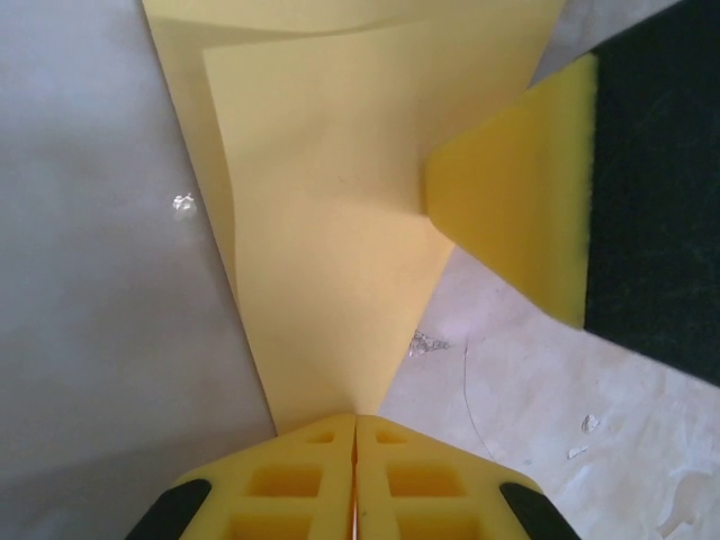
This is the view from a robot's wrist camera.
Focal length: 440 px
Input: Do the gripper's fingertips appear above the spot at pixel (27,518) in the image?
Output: Yes.
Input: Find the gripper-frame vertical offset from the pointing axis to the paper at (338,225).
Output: 1.7 inches up.
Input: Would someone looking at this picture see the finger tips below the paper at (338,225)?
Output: Yes.
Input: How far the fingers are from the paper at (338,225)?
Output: 1.7 inches.
